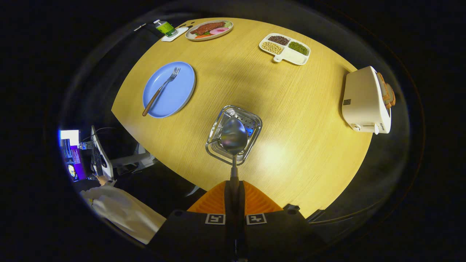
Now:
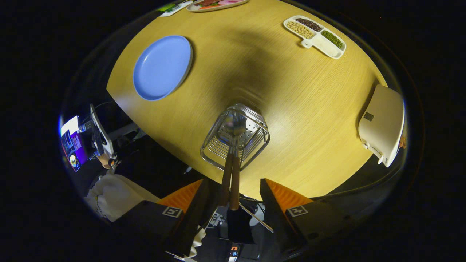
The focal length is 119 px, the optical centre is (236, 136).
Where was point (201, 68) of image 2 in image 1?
[201, 91]
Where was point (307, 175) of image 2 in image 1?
[313, 174]
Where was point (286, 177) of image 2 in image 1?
[292, 180]
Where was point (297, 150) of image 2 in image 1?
[294, 149]
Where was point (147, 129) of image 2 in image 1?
[153, 147]
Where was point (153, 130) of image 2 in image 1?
[157, 148]
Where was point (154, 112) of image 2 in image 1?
[160, 130]
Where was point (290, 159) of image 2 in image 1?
[291, 160]
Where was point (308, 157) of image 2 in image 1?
[307, 154]
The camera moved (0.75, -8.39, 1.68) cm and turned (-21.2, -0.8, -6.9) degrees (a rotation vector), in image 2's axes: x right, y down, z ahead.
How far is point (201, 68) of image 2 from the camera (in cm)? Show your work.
In image 1: (201, 91)
Lens distortion: too large to triangulate
Estimated depth ≈ 20.9 cm
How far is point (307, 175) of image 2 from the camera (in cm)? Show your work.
In image 1: (313, 174)
Lens distortion: too large to triangulate
Estimated depth ≈ 28.0 cm
